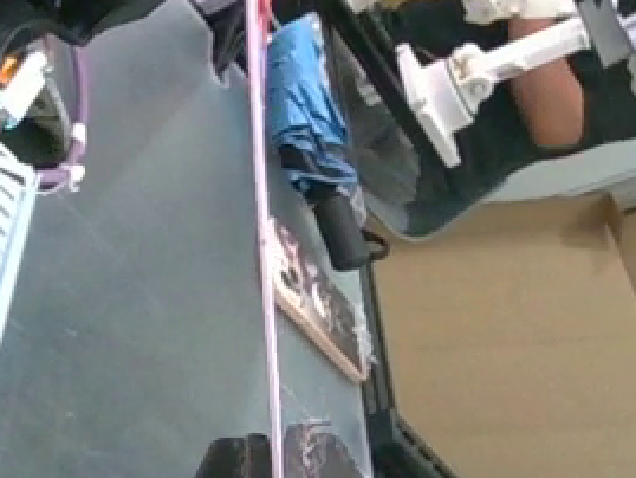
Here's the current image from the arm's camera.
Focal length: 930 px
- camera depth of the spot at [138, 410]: 467 mm.
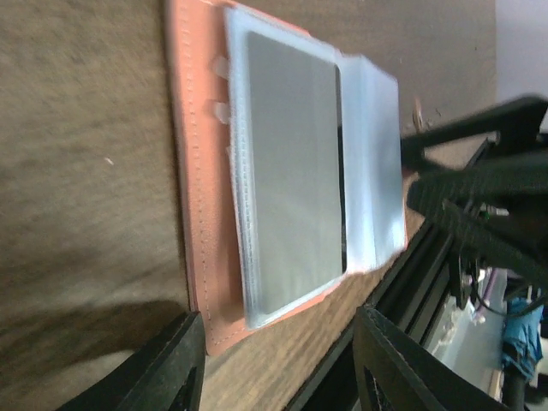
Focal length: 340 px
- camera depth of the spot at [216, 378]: 106 mm.
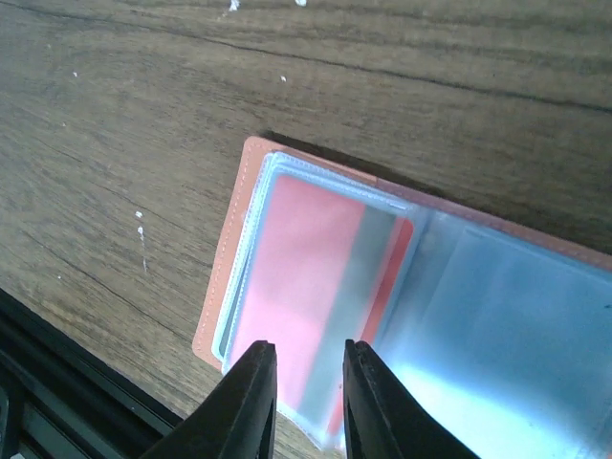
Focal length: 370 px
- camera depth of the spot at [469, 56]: 121 mm.
